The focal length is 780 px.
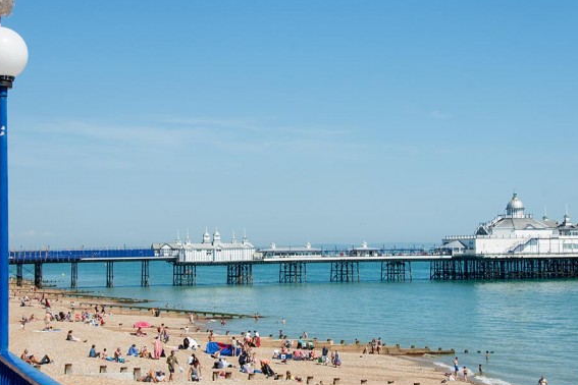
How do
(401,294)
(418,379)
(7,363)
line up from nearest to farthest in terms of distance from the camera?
(7,363) → (418,379) → (401,294)

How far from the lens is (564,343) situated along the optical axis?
3850 centimetres

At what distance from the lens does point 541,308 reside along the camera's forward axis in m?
57.5

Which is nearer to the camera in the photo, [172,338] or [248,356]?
[248,356]

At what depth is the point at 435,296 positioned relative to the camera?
6904 cm

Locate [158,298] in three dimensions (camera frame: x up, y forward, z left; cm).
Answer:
(-935, 6945, 1144)

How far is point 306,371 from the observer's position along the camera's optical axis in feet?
92.7

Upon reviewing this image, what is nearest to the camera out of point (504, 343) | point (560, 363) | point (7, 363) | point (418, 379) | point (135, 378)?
point (7, 363)

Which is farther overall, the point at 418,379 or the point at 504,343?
the point at 504,343

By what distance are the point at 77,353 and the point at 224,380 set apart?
9.55 m

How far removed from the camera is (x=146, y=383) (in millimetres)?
18527

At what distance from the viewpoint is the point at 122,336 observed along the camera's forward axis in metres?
35.0

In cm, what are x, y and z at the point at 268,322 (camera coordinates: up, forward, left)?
(-806, 4882, 125)

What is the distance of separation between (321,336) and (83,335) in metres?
13.8

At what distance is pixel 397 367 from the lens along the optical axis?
30.8m

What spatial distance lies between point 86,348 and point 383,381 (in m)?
11.1

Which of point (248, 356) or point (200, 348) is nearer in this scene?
point (248, 356)

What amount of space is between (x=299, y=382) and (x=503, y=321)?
101 feet

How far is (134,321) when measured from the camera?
151 ft

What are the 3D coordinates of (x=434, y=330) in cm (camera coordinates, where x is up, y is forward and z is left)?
(-804, 4545, -848)

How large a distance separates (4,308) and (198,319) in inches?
1779

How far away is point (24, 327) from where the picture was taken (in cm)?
3525

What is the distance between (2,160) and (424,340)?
123ft
